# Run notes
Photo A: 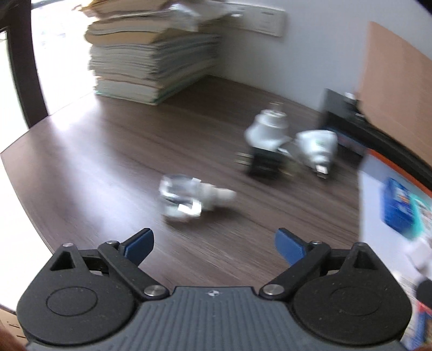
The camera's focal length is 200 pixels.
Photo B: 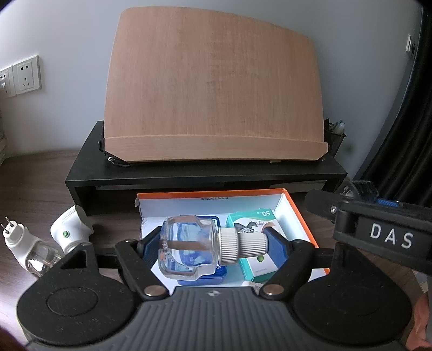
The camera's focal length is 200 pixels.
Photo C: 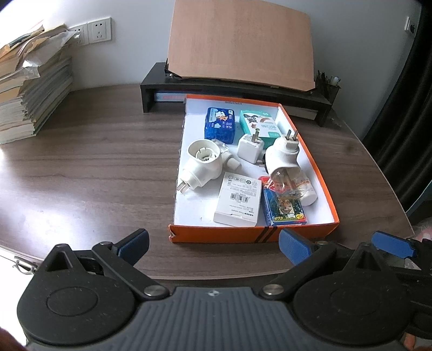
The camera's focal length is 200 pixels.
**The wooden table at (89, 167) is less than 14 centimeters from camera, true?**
No.

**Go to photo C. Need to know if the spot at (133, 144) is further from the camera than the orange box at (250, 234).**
Yes.

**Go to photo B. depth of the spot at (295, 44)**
30.8 centimeters.

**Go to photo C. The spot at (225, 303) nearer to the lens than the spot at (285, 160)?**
Yes.

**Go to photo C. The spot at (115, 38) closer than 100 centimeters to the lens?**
Yes.

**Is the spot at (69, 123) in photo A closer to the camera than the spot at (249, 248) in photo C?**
No.

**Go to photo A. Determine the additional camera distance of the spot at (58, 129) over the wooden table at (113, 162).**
4.8 centimeters.

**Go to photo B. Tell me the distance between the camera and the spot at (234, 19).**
27.1 centimeters.

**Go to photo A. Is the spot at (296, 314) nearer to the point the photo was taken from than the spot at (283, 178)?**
Yes.

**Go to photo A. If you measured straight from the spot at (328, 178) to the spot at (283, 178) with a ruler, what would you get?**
8.5 centimeters.

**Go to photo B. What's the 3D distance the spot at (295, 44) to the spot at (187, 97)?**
25.2 centimeters.

